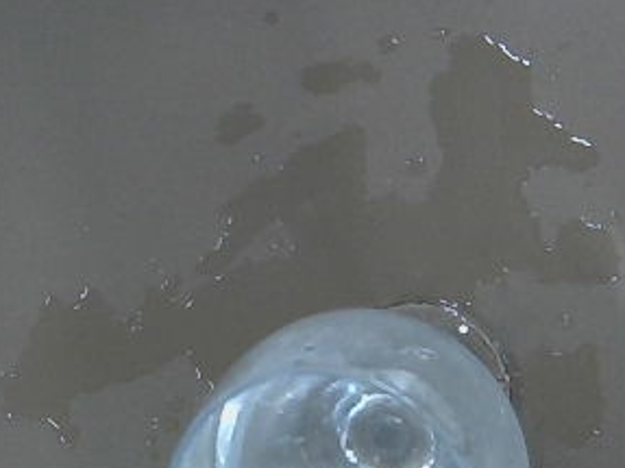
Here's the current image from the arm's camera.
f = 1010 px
I'd like the distance from the camera to pixel (x=242, y=242). Report lengths in centimetres. Answer: Approx. 39.4 centimetres.
Distance of pixel (x=356, y=159) from the lens? Report lengths in centimetres. Answer: Approx. 38.6 centimetres.
If I'm looking through this camera, how far away is pixel (x=238, y=192)? Report lengths in centimetres. Answer: Approx. 39.5 centimetres.
How far is pixel (x=528, y=273) from where the picture was taken? Report lengths in centimetres. Answer: Approx. 37.3 centimetres.
Quick check: how far is pixel (x=356, y=159) from pixel (x=467, y=29)? Report lengths in centimetres. Answer: Approx. 6.3 centimetres.
I need to know: is pixel (x=9, y=142) over 90 centimetres from the camera? Reply YES or NO. Answer: NO.
How far into the scene is pixel (x=467, y=29), counting from the camera? Report lengths in centimetres. Answer: Approx. 37.9 centimetres.
80 centimetres: is pixel (x=451, y=244) farther than that from the camera? Reply YES or NO. Answer: NO.
